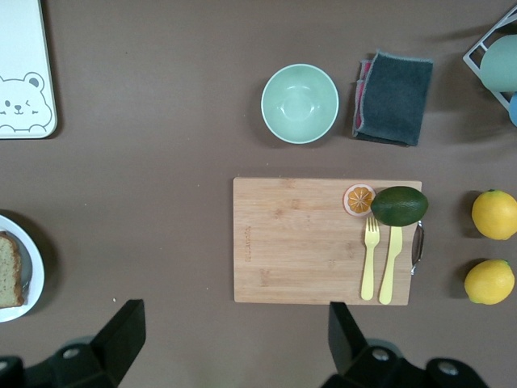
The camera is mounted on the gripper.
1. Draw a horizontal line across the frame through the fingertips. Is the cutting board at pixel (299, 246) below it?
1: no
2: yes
1
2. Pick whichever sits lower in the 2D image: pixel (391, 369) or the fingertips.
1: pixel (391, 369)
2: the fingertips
1
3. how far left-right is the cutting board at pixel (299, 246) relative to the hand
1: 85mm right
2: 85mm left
1
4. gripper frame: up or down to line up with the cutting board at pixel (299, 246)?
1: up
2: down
2
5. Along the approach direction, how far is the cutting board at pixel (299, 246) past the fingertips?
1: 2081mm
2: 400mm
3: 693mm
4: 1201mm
2
